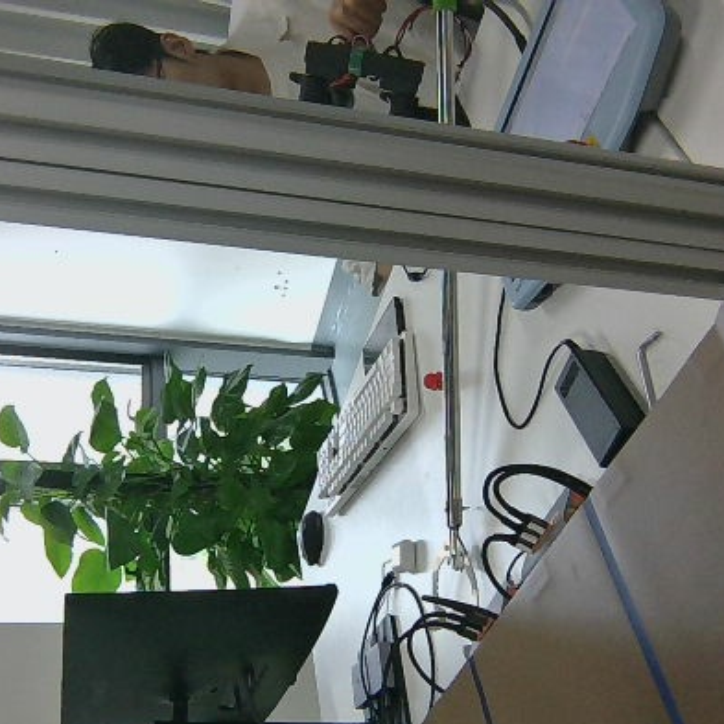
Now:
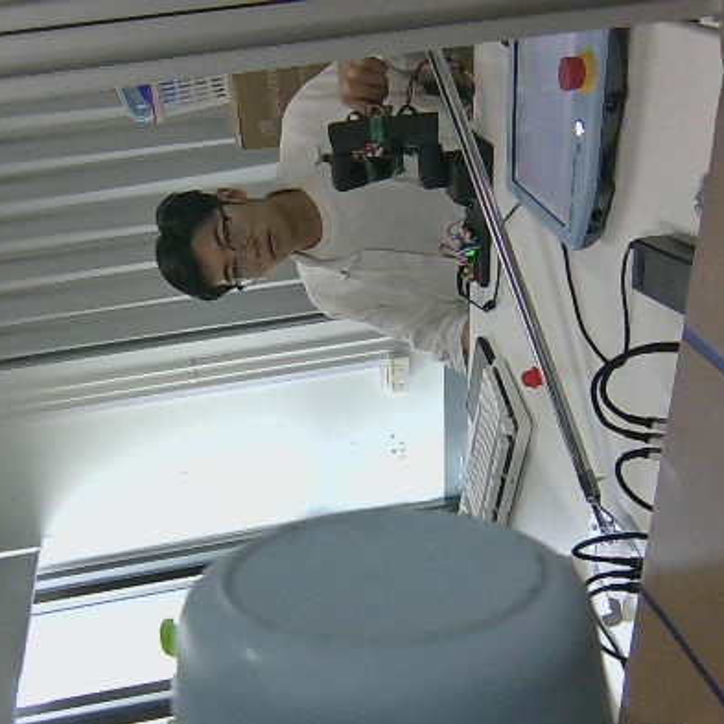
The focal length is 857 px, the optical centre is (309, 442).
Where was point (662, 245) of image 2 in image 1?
[596, 376]
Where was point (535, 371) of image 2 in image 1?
[438, 376]
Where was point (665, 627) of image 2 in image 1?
[480, 701]
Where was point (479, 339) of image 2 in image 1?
[396, 300]
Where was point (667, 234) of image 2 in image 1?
[604, 354]
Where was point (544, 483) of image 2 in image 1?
[413, 467]
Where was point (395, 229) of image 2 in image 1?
hidden
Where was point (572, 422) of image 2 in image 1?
[457, 443]
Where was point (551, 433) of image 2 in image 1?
[434, 435]
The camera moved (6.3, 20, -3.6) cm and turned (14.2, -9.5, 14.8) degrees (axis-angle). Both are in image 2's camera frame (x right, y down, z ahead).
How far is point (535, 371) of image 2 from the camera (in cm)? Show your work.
Same point in image 1: (438, 376)
Lens distortion: small
With the camera's turn undone = (438, 376) rotated by (-14.2, 9.5, -14.8) degrees = (595, 538)
Shift in y = 538 - 371 = 167 px
Pixels from centre = 538 - 442 = 96 px
Depth = (focal length × move down - pixels from centre × move ahead) / shift = (857 × 20 - 96 × (-3.6)) / 167 = (17140 - (-345.6)) / 167 = 17485.6 / 167 = 104.7 cm
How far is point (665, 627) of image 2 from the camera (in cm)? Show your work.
Same point in image 1: (480, 701)
Lens distortion: small
With the camera's turn undone = (480, 701) rotated by (-14.2, 9.5, -14.8) degrees = (766, 894)
Shift in y = 894 - 627 = 267 px
Pixels from centre = 894 - 442 = 452 px
Depth = (focal length × move down - pixels from centre × move ahead) / shift = (857 × 20 - 452 × (-3.6)) / 267 = (17140 - (-1627.2)) / 267 = 18767.2 / 267 = 70.3 cm
